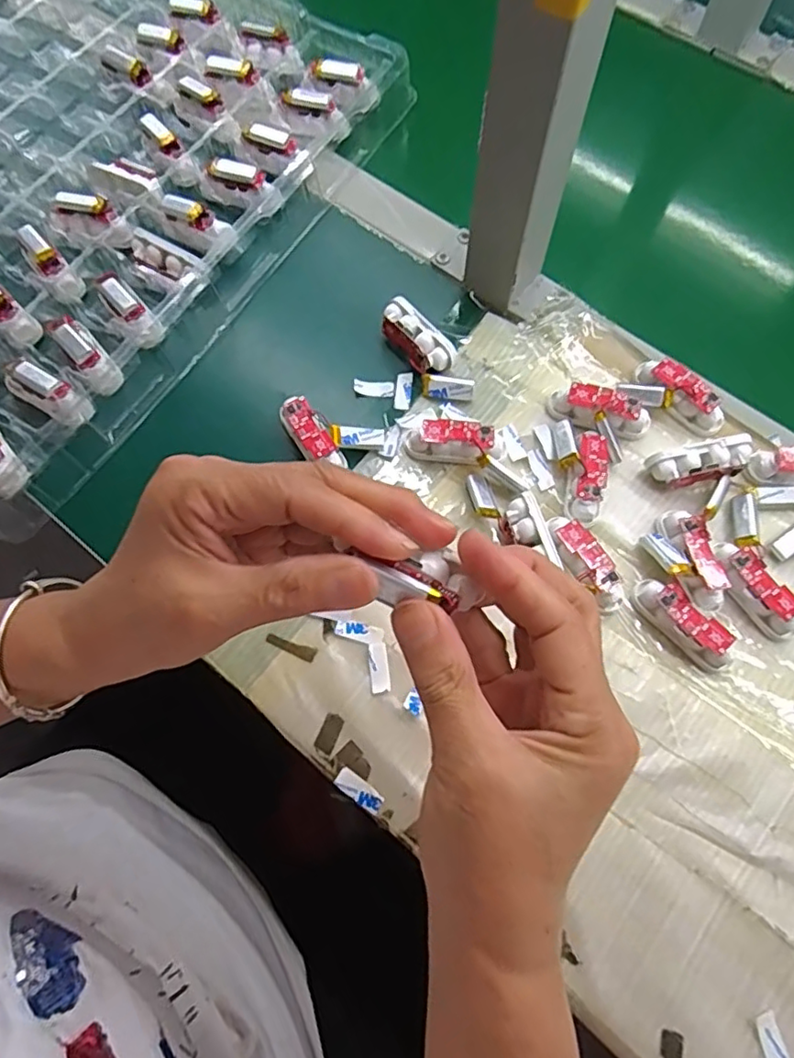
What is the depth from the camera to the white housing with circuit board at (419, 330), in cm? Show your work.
Edge pixels: (384, 308), (449, 370)
Real size across the line of sight ≈ 6.0 cm
Size in the image = √((449 - 384)² + (370 - 308)²) = 90 px
Focal length ≈ 610 px
Distance = focal length · real size / size in the image = 610 · 6.0 / 90 = 40.7 cm
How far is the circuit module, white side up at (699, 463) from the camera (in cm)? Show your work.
Edge pixels: (643, 473), (754, 446)
Real size across the line of sight ≈ 6.9 cm
Size in the image = √((754 - 643)² + (473 - 446)²) = 114 px
Distance = focal length · real size / size in the image = 610 · 6.9 / 114 = 36.9 cm
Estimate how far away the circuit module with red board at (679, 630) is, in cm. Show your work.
Edge pixels: (638, 583), (727, 663)
Real size across the line of sight ≈ 6.6 cm
Size in the image = √((727 - 638)² + (663 - 583)²) = 120 px
Distance = focal length · real size / size in the image = 610 · 6.6 / 120 = 33.5 cm
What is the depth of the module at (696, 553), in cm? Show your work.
Edge pixels: (668, 511), (720, 607)
Real size across the line of sight ≈ 6.2 cm
Size in the image = √((720 - 668)² + (607 - 511)²) = 109 px
Distance = focal length · real size / size in the image = 610 · 6.2 / 109 = 34.7 cm
